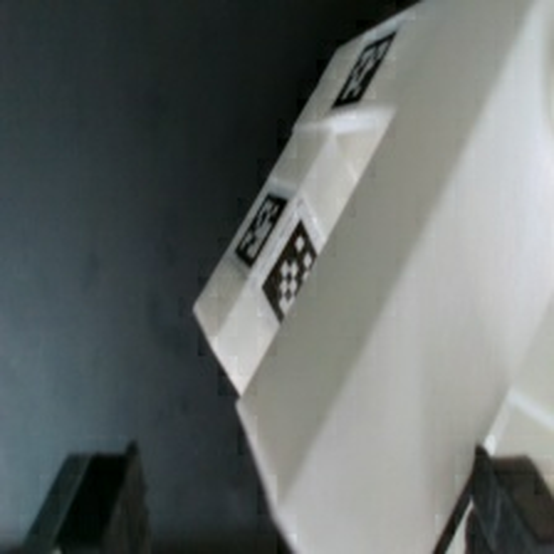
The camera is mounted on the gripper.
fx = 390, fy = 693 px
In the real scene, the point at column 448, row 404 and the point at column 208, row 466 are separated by 0.156 m, point to point.
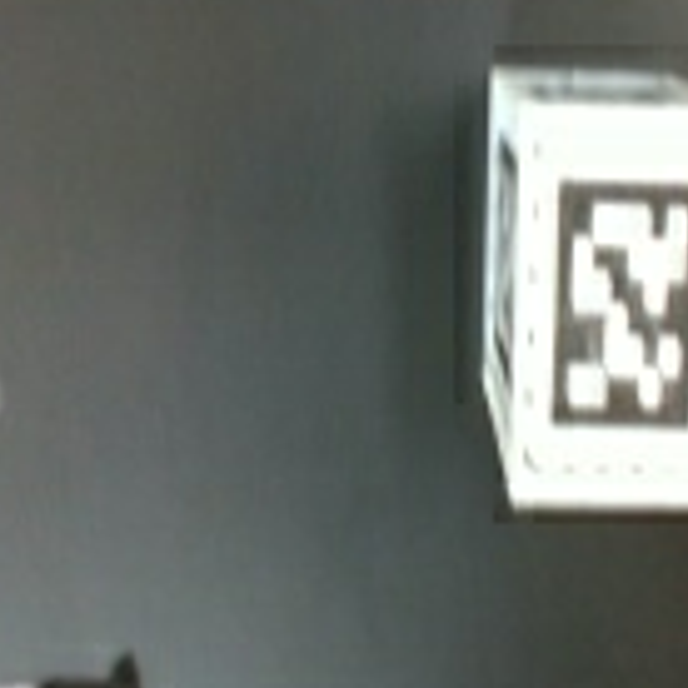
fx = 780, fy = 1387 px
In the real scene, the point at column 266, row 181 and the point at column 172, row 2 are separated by 0.022 m, point to point.
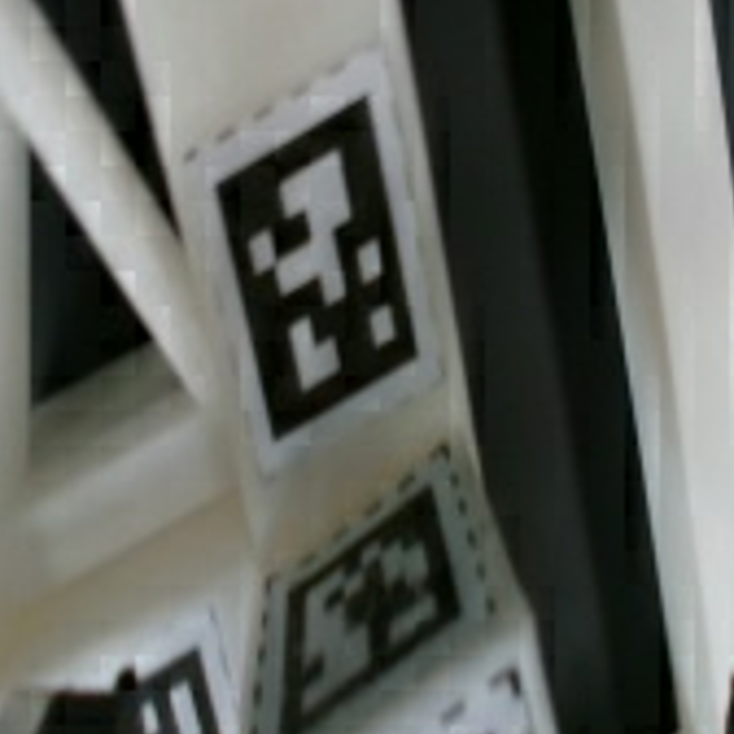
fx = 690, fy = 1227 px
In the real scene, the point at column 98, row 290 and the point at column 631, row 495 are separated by 0.154 m, point to point.
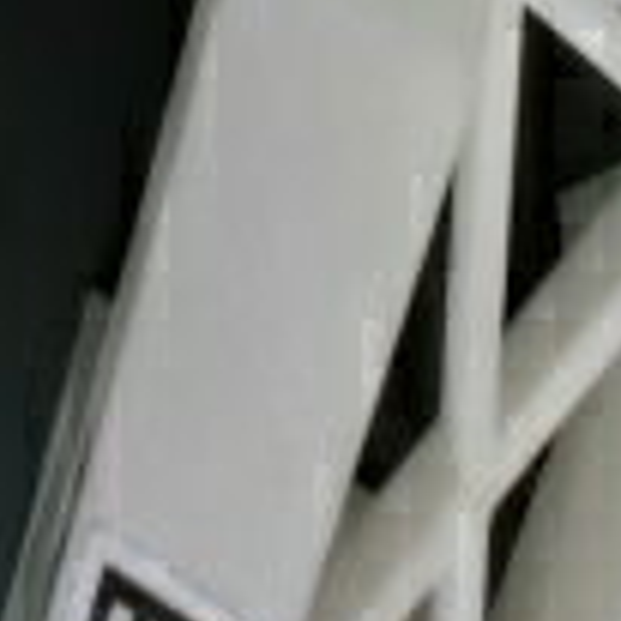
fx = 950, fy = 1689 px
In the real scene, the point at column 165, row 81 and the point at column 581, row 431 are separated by 0.103 m, point to point.
